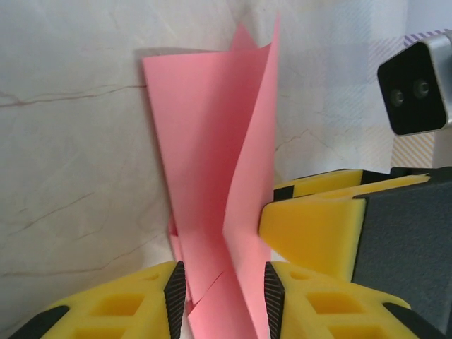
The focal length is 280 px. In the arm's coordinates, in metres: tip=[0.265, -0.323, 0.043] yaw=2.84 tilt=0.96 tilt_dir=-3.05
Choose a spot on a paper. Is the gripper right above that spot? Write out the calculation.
Paper: at (214, 99)
Going straight down, the gripper lands at: (173, 256)
Gap right in the image: about 0.021 m
Gap up in the image: about 0.061 m
Image right, in the arm's axes = (cos(yaw), sin(yaw)) = (cos(2.84), sin(2.84)) = (-0.955, 0.297)
Image up, in the arm's axes = (-sin(yaw), cos(yaw)) = (-0.297, -0.955)
Move = gap right * image right + gap up * image up = 0.021 * (-0.955, 0.297) + 0.061 * (-0.297, -0.955) = (-0.038, -0.052) m
Goal = tip + move = (0.265, -0.323) + (-0.038, -0.052) = (0.227, -0.375) m
Distance to move = sqrt((-0.038)^2 + (-0.052)^2) = 0.064 m
Lined up (within 0.02 m)? 0.064 >= 0.02, so no
